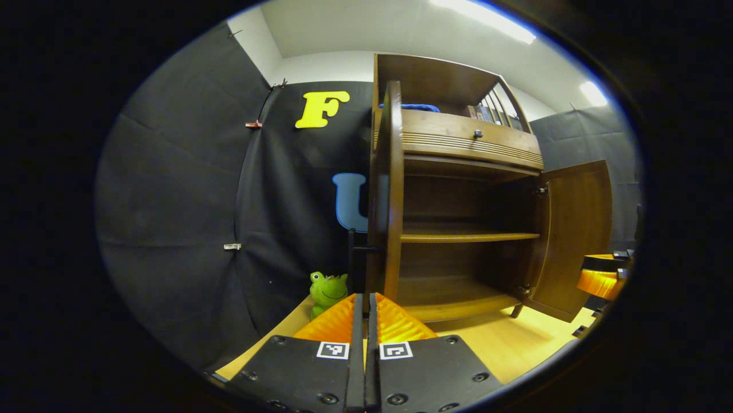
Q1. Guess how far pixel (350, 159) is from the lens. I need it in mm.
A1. 864

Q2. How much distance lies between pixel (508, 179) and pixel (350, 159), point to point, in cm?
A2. 70.0

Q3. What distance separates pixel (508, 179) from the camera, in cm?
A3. 48.0

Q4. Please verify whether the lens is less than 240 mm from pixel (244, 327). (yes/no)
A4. no

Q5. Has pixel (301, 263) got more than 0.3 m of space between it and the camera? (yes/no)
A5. yes

